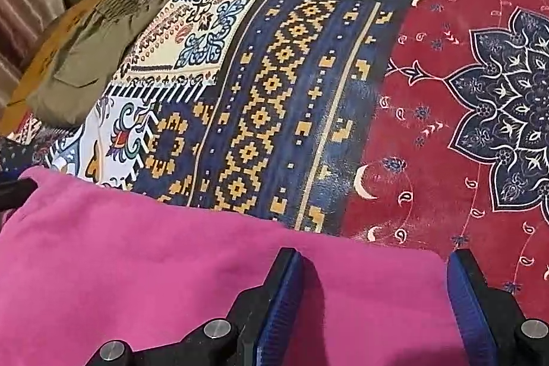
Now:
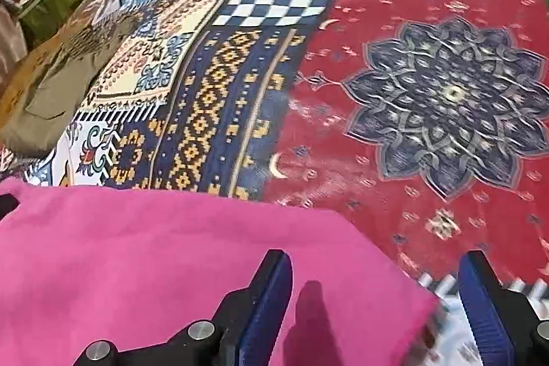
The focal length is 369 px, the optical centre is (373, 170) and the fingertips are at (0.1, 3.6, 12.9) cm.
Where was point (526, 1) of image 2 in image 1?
out of view
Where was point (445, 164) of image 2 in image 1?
out of view
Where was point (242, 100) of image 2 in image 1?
[316, 89]
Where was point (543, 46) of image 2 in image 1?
out of view
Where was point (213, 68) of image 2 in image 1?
[277, 45]
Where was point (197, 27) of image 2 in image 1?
out of view
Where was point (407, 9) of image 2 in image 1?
out of view
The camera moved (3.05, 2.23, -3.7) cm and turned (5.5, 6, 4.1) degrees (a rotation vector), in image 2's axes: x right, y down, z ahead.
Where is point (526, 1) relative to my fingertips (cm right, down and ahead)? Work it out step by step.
Match in image 1: out of view, so can't triangulate
Depth by eye ≈ 22.1 cm
Right of the camera ≈ 10.7 cm
Down from the camera ≈ -11.8 cm
From the fingertips = (right, down, depth) - fingertips = (10.7, -11.8, 22.1) - (0.1, 3.6, 12.9) = (10.6, -15.4, 9.2) cm
If I closed now, would that point be between the fingertips? no
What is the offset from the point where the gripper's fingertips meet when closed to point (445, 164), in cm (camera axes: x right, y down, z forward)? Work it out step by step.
Match in image 1: out of view, so can't triangulate
Depth by eye ≈ 17.9 cm
Right of the camera = (x - centre x) × depth / focal length = (445 - 373) × 17.9 / 369 = 3.5 cm
Down from the camera = (y - centre y) × depth / focal length = (164 - 170) × 17.9 / 369 = -0.3 cm
From the fingertips = (right, down, depth) - fingertips = (3.5, -0.3, 17.9) - (0.1, 3.6, 12.9) = (3.4, -3.9, 5.0) cm
If I closed now, would that point be between the fingertips? no
